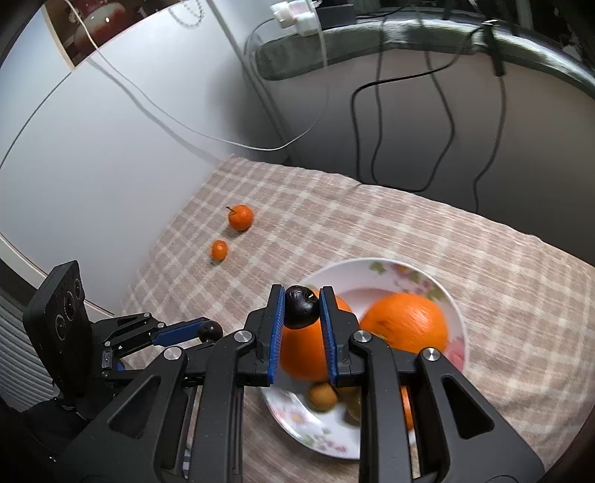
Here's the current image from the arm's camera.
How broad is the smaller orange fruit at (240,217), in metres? 0.036 m
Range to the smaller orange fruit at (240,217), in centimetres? 31.2 cm
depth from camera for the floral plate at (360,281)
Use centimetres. 20.2 cm
